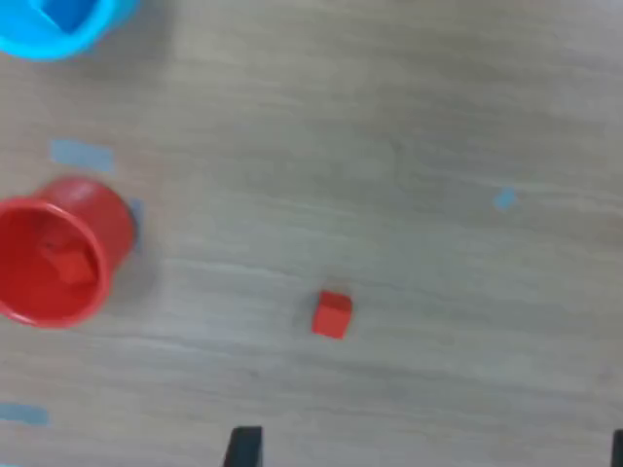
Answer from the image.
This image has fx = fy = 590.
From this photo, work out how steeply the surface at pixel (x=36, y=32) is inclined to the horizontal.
86°
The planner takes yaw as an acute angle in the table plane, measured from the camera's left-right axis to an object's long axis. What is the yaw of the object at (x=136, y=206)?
90°
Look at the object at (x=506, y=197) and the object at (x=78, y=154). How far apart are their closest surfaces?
27.6 cm
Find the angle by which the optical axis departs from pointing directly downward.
24°
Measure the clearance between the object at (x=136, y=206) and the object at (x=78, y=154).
2.5 cm
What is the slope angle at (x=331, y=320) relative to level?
3°
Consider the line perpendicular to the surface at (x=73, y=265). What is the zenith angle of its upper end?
4°
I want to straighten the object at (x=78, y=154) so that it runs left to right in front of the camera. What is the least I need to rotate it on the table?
9°
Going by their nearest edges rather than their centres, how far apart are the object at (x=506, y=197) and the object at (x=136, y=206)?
25.7 cm
